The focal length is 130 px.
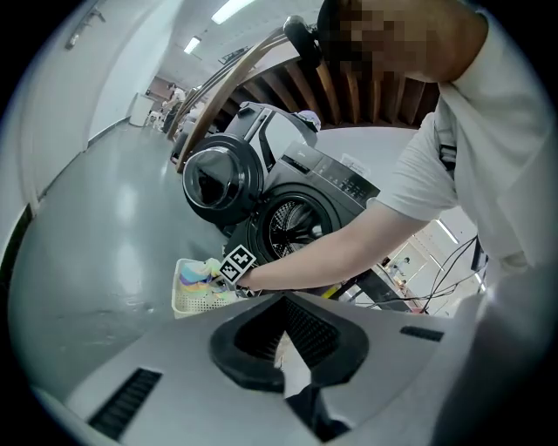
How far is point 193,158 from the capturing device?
0.52m

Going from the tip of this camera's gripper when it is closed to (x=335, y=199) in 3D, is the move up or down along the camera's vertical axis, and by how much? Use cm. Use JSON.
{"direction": "up", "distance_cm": 14.8}

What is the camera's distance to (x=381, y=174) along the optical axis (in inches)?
59.15

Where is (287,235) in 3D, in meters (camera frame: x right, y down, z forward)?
(0.056, 0.094, 1.082)

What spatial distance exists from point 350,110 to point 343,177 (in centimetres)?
172.9

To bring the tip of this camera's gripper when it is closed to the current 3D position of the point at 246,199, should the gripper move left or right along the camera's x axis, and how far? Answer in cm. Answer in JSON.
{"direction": "left", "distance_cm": 17.7}

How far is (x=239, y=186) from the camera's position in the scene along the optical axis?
0.59 meters

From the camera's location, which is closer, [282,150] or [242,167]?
[242,167]

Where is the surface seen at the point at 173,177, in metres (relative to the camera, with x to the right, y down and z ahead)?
(-1.240, -0.549, 1.238)

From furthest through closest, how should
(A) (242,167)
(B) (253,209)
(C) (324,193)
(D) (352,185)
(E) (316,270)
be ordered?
1. (B) (253,209)
2. (A) (242,167)
3. (C) (324,193)
4. (D) (352,185)
5. (E) (316,270)

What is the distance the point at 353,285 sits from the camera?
31.45 inches

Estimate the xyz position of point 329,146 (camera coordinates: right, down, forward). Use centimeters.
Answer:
(75.4, -120.8, 180.3)

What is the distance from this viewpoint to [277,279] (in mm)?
316

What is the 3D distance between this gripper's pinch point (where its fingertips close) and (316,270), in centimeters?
18.4

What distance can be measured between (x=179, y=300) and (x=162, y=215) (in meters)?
0.70

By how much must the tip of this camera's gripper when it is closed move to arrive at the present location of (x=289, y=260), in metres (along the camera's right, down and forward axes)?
(0.013, 0.036, 0.203)

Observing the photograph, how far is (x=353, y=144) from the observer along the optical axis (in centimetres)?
162.7

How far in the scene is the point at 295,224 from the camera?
108.2cm

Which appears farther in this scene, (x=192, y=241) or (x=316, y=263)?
(x=192, y=241)

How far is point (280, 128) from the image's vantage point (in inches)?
30.56

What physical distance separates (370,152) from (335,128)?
0.68m

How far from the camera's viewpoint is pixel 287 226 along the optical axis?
3.597ft

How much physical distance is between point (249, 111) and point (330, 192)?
0.93m

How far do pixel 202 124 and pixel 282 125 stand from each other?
1.13 meters

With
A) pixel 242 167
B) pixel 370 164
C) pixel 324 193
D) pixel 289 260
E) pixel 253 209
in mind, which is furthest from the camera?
pixel 370 164

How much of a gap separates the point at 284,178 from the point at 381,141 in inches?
75.37
